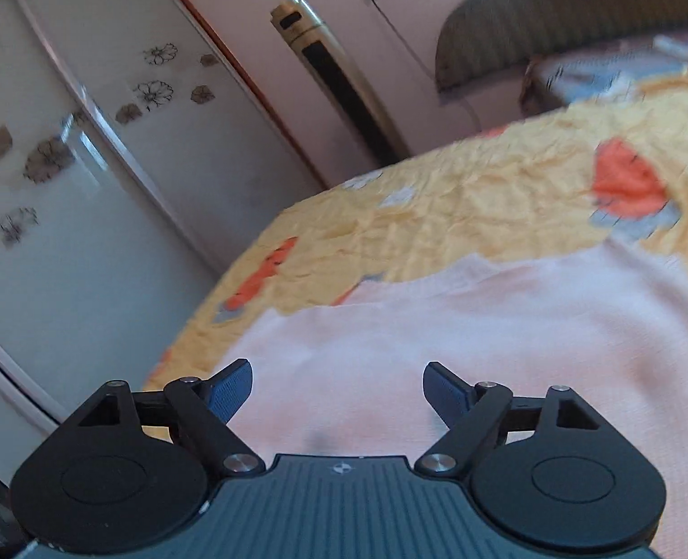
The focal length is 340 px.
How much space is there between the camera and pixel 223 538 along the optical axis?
3.5 centimetres

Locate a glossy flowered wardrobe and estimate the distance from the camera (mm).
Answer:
(96, 164), 770 mm

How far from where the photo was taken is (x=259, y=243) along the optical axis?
30.01 inches

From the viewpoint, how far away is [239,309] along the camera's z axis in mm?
527

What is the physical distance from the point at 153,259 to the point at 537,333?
99.7 centimetres

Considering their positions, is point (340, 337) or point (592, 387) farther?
point (340, 337)

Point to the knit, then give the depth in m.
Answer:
(435,336), 0.245 m

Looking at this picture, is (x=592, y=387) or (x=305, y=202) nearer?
(x=592, y=387)

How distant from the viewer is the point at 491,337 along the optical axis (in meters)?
0.21

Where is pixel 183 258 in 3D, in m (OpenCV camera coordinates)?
(-0.510, -0.067, 0.986)

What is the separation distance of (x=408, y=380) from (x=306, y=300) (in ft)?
0.74

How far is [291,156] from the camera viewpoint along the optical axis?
1.50 metres

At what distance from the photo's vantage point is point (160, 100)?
3.123 ft

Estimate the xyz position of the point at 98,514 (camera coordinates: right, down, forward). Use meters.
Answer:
(-0.038, 0.037, 0.032)

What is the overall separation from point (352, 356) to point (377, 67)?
1256 mm

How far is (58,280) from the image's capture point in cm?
64.6

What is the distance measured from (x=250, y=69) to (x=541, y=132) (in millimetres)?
1364

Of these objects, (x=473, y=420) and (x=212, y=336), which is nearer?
(x=473, y=420)

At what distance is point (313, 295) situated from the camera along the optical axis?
435 mm
